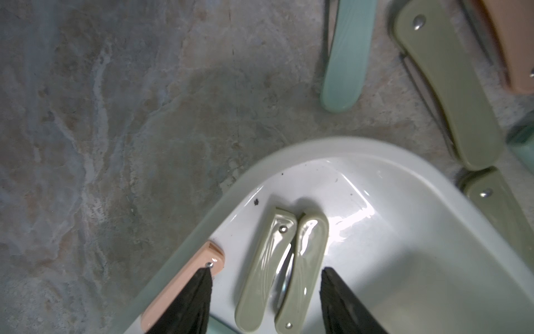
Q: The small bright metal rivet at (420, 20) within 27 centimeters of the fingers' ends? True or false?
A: True
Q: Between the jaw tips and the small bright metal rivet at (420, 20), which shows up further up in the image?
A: The small bright metal rivet at (420, 20)
